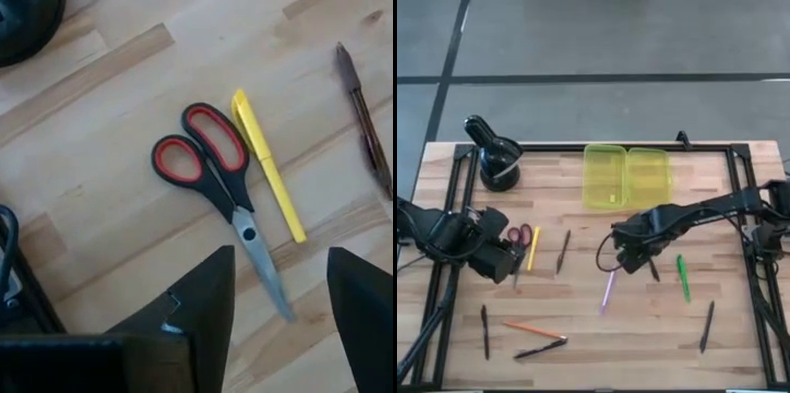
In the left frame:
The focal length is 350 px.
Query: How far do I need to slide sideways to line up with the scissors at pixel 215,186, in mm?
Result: Taken left-right from the claw, the scissors at pixel 215,186 is located 39 mm to the left.
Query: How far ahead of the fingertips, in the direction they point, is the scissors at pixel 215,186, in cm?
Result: For the fingertips to be even with the scissors at pixel 215,186, the arm must advance 17.9 cm.
